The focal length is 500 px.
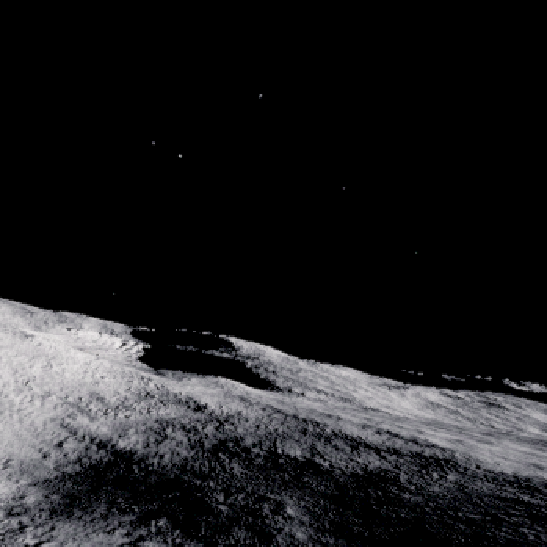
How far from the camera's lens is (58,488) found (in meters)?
47.2

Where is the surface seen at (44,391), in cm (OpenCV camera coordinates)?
(-3426, 1842, 7399)

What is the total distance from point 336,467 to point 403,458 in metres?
14.7

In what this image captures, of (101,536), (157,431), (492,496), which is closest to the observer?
(101,536)

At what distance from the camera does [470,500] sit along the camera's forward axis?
47323 mm

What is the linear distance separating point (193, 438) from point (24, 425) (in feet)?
71.2

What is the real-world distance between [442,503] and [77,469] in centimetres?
3879

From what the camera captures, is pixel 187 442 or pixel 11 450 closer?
pixel 11 450

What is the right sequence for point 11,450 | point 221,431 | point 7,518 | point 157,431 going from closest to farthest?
point 7,518 → point 11,450 → point 157,431 → point 221,431

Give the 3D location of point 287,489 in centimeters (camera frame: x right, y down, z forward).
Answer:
(152, 2323, 4987)

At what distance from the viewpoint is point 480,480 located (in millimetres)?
58517

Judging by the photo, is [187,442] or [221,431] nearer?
[187,442]

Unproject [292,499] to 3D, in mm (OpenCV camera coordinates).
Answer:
(1891, 22721, 46652)

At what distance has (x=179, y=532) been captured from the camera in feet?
119

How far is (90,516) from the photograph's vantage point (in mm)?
39188

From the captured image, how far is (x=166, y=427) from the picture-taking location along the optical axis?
7224 cm

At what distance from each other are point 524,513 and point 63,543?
129 feet

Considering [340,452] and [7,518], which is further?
[340,452]

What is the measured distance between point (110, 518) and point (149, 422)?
3463cm

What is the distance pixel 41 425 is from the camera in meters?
61.9

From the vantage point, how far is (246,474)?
5530cm

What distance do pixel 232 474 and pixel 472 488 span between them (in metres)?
27.5

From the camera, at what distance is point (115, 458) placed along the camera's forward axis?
2250 inches
